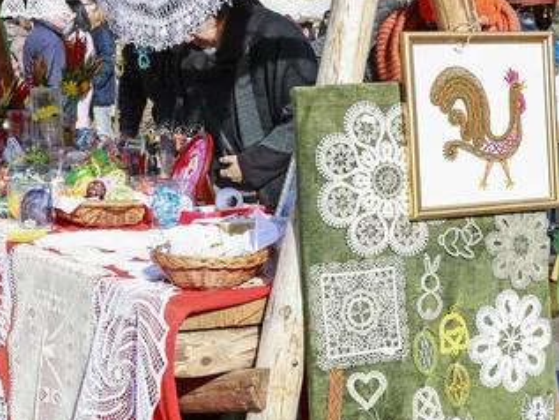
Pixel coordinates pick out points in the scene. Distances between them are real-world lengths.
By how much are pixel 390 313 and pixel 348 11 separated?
73 centimetres

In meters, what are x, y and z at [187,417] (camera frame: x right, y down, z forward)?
(-0.30, 0.68, 3.51)

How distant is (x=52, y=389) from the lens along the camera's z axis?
2888 mm

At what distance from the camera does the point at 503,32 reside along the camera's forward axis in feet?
8.55

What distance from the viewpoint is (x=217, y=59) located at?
387 cm

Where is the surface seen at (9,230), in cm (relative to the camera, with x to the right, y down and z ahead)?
(-87, 7, 338)

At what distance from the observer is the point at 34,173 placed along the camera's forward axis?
12.6 ft

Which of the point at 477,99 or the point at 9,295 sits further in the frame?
the point at 9,295

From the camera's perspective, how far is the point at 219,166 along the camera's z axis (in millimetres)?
3798

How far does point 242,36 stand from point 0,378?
4.82 ft

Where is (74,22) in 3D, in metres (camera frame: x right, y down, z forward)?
(-1.47, -1.35, 7.51)

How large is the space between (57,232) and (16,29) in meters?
6.47

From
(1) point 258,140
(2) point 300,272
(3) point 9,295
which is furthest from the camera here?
(1) point 258,140

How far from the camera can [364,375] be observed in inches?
98.2

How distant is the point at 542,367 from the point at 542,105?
0.67m

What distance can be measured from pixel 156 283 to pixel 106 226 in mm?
826

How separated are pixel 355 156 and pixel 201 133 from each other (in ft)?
4.41

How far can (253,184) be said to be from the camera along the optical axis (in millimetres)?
3669

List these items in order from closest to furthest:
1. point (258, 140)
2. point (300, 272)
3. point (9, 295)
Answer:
point (300, 272), point (9, 295), point (258, 140)

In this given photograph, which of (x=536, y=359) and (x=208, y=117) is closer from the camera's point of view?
(x=536, y=359)

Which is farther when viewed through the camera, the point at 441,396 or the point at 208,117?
the point at 208,117

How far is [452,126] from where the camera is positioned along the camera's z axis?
255 centimetres

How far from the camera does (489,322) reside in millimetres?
2656
